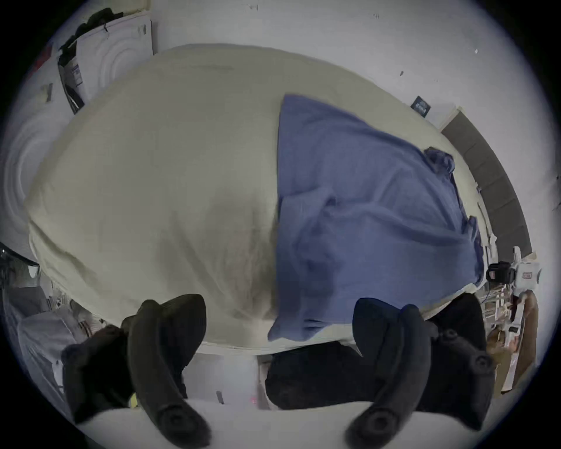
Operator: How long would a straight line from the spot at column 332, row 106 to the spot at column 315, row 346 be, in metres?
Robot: approximately 0.436 m
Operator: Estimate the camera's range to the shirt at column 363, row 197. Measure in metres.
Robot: approximately 0.215 m
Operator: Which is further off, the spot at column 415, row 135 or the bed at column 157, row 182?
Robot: the spot at column 415, row 135
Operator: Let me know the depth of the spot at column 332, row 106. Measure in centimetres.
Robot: approximately 29.1 cm
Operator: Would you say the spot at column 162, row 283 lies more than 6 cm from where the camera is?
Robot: yes
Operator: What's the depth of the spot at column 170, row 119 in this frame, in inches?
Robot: approximately 7.5 in
